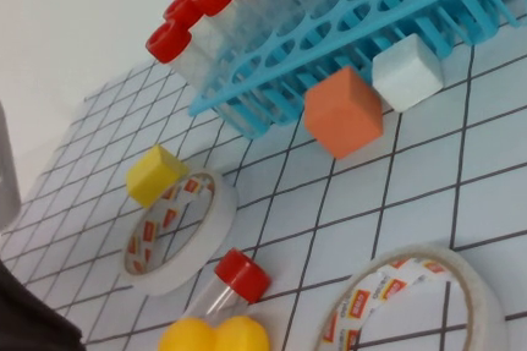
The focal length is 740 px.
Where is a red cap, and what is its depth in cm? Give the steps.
Location: (237, 272)
Opposite edges: (222, 258), (264, 293)
Size in the image = √((264 - 222)² + (293 - 258)²) = 55 px
Physical size ≈ 2.9 cm
Distance from the camera = focal length · physical size / size in the image = 740 · 2.9 / 55 = 39.0 cm
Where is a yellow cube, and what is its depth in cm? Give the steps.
Location: (159, 169)
Opposite edges: (139, 161), (167, 189)
Size in the image = √((167 - 139)² + (189 - 161)²) = 40 px
Physical size ≈ 2.9 cm
Distance from the camera = focal length · physical size / size in the image = 740 · 2.9 / 40 = 53.6 cm
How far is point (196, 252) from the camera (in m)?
0.449
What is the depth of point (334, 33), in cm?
44.9
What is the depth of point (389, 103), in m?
0.429
